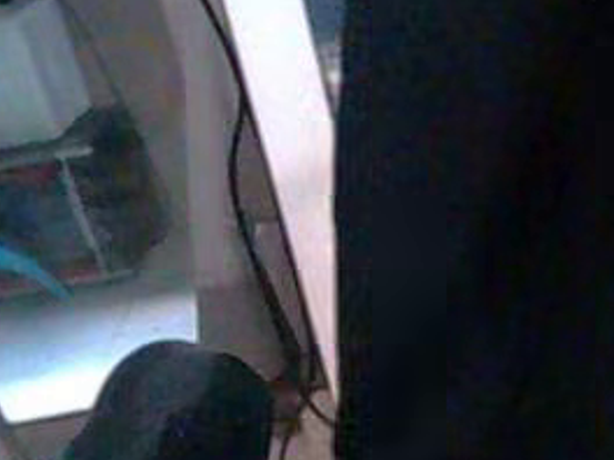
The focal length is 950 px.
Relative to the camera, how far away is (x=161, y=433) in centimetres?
7.8

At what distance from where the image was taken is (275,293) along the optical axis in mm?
931

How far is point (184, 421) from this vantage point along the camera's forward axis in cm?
8.1

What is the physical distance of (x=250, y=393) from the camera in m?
0.097

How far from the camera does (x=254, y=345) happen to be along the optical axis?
1046mm

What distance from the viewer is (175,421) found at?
8.1 cm

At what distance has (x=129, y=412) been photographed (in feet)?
0.271

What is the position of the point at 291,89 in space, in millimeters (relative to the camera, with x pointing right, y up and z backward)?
(-10, 108, -766)

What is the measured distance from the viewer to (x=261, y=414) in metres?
0.102

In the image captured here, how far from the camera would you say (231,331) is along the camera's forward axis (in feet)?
3.461
